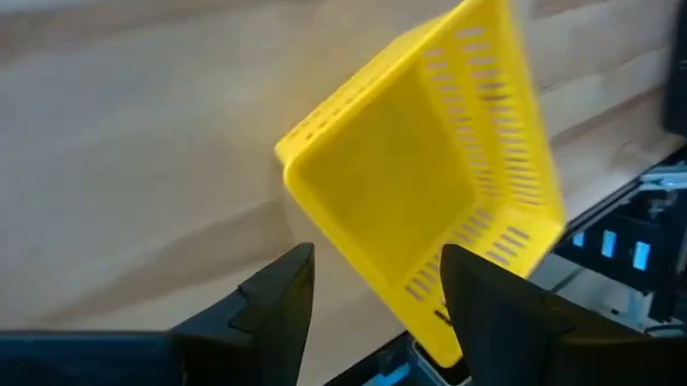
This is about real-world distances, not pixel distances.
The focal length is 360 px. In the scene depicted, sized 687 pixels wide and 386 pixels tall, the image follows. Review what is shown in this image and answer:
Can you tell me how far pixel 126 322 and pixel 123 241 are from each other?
1.58 inches

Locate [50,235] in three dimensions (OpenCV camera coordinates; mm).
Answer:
(-113, 17, 140)

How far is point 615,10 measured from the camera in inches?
11.09

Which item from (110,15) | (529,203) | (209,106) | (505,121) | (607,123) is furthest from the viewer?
(607,123)

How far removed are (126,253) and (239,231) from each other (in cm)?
4.8

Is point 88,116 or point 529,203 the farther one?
point 529,203

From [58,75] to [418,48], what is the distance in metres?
0.128

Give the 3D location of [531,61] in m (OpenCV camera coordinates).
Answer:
(0.131, -0.091, 0.248)

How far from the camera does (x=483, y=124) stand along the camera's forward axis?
0.200 metres

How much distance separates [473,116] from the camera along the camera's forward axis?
0.658ft

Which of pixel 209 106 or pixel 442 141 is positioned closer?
pixel 209 106

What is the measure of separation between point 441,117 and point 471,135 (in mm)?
21

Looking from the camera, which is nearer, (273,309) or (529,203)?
(273,309)

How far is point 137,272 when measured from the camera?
6.29 inches

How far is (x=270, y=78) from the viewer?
16.4 cm

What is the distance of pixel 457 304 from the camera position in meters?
0.092

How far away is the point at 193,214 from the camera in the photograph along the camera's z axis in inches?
6.48

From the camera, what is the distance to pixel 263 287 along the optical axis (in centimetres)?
7.5

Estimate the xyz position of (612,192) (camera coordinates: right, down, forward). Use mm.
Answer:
(281, -1, 366)

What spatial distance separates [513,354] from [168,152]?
143mm

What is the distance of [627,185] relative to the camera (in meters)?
0.377

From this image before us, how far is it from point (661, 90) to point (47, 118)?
1.615 feet

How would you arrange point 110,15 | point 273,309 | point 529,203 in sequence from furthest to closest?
point 529,203 > point 110,15 > point 273,309
